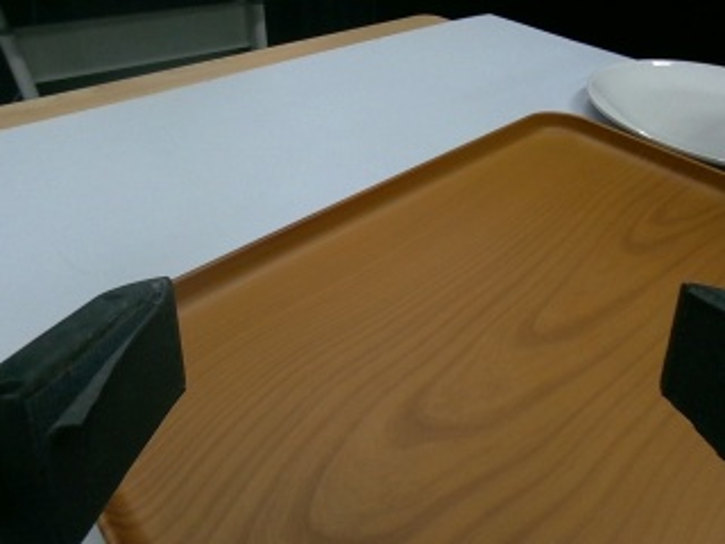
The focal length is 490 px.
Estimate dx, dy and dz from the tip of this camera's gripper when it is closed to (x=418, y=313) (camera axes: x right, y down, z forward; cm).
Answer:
(1.4, 1.2, 11.4)

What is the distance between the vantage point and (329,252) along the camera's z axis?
25.8 cm

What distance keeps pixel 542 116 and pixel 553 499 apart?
289 millimetres

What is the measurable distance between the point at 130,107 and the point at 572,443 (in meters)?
0.380

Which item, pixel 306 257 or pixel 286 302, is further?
pixel 306 257

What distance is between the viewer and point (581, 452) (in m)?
0.178

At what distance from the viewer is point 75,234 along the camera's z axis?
26.4 cm

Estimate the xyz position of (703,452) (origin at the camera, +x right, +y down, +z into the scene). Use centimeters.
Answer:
(12.7, 6.7, 17.8)

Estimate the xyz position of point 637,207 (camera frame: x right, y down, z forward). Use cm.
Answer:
(17.0, -4.0, 29.8)

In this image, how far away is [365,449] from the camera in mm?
176

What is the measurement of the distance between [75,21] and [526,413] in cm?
169.6

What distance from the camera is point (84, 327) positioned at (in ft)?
0.221

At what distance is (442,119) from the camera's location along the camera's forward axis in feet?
1.278

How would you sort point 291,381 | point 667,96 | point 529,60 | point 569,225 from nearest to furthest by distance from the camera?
point 291,381 < point 569,225 < point 667,96 < point 529,60

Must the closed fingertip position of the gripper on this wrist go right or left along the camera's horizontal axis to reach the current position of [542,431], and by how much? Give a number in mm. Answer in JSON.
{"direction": "right", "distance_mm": 56}

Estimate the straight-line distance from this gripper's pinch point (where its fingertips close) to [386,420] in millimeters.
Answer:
87

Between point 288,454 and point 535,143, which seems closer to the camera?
point 288,454

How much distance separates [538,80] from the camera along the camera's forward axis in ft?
1.504

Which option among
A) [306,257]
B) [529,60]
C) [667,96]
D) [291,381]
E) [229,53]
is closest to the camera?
[291,381]

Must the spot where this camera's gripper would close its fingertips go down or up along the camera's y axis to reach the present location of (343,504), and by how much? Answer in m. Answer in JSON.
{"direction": "down", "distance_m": 0.069}

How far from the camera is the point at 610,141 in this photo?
351mm

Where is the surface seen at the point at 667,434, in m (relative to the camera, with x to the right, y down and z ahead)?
(0.116, 0.062, 0.184)

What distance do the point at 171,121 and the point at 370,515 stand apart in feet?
1.046

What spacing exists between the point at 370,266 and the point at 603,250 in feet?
0.422

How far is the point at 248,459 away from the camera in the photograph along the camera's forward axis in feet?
0.565

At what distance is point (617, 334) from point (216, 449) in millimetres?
177

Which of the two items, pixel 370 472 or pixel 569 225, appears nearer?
pixel 370 472
